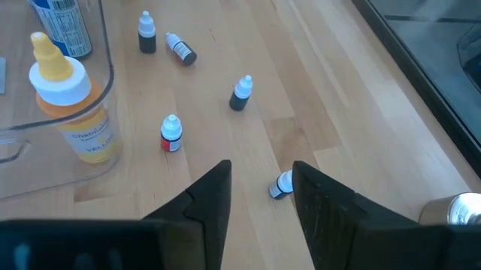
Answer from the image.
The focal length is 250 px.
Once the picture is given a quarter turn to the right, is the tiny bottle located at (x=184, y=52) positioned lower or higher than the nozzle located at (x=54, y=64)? Lower.
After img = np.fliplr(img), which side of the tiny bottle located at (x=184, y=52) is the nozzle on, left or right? Right.
